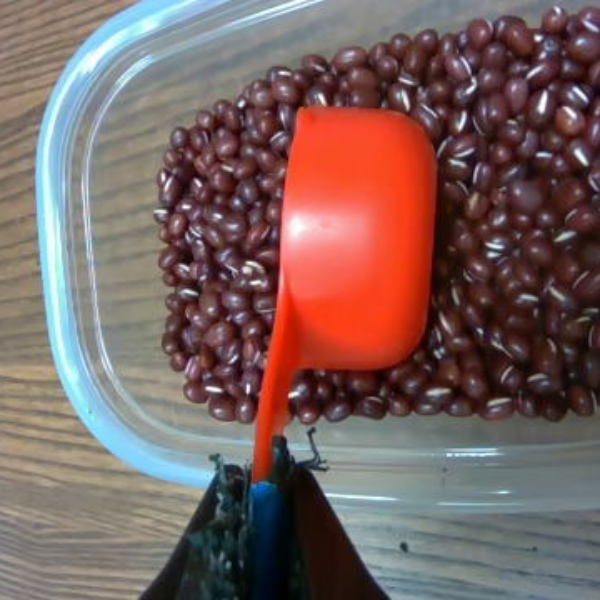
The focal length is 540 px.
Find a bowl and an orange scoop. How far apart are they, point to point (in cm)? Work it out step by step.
Bowl: at (172, 57), depth ≈ 21.0 cm
Orange scoop: at (360, 180), depth ≈ 11.1 cm
Gap across the image ≈ 9.1 cm
Depth gap = 21.0 - 11.1 = 9.9 cm
Distance = sqrt(gap across the image^2 + depth gap^2) = sqrt(9.1^2 + 9.9^2) = 13.4 cm
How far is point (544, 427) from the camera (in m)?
0.162
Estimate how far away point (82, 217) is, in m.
0.229
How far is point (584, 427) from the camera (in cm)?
15.8
